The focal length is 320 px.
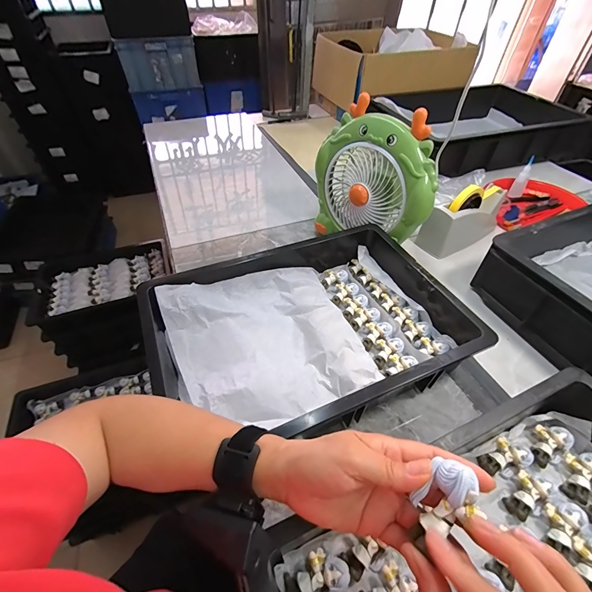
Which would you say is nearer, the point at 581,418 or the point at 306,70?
the point at 581,418

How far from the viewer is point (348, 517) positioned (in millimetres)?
236

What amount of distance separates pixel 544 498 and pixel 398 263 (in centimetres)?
39.0

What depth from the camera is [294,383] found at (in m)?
0.43

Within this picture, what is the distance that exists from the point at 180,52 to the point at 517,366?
261.6 cm

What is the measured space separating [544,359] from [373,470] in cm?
46.1

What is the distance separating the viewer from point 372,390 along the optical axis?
0.38 metres

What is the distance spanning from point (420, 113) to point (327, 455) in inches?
19.58

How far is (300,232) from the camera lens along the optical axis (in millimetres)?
753

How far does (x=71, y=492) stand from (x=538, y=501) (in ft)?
1.56

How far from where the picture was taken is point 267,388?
409 mm

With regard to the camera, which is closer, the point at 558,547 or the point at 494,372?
the point at 558,547

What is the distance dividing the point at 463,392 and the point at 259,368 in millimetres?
308

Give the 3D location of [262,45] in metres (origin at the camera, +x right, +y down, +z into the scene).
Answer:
(-0.199, -1.478, 1.865)

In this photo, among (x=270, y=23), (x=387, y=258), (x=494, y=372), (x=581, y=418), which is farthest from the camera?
(x=270, y=23)

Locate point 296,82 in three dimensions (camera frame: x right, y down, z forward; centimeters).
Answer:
(0.2, -82.4, 122.2)

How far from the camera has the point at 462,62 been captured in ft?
3.63

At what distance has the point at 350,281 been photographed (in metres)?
0.59

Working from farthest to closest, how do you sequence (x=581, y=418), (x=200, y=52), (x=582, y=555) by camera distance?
(x=200, y=52) > (x=581, y=418) > (x=582, y=555)

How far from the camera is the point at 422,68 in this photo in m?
1.07

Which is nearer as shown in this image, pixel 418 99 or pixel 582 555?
pixel 582 555

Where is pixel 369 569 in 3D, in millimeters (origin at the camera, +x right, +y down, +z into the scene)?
(76, 283, 326)

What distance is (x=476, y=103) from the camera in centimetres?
119.5
